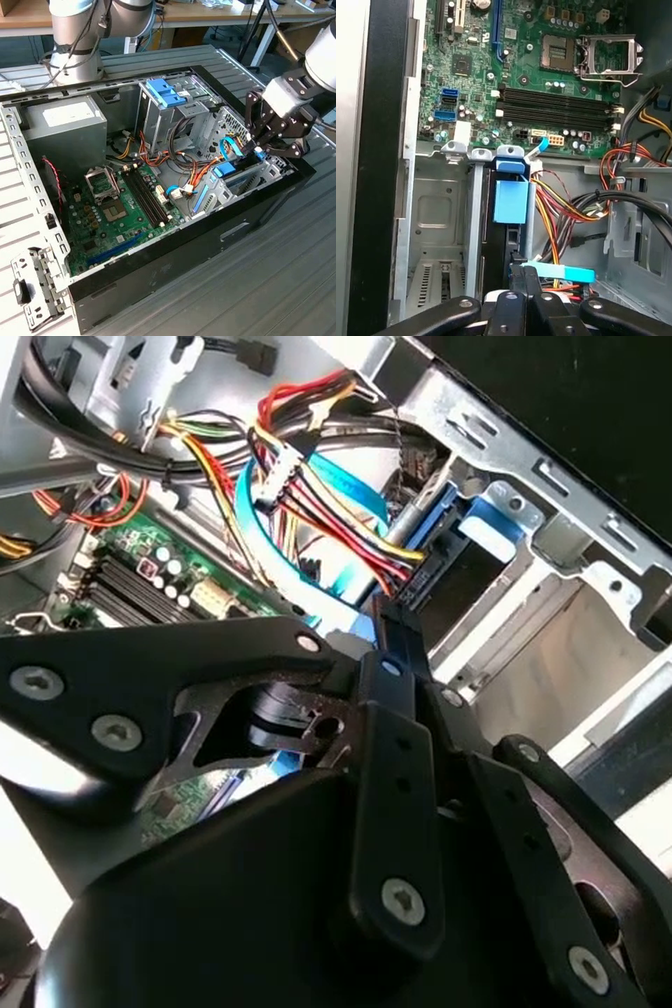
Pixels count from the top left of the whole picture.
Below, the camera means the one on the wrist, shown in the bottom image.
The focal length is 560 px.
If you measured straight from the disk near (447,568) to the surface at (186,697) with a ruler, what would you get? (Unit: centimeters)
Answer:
Roughly 9.7 cm.
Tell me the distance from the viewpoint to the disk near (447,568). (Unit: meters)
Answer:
Its depth is about 0.162 m.
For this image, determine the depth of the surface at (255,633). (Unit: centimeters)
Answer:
About 10.8 cm.
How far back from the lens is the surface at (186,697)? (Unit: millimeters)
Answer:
Around 91 mm.
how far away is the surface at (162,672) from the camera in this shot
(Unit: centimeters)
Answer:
It's 8.7 cm away.
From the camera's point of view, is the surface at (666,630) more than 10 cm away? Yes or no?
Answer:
Yes
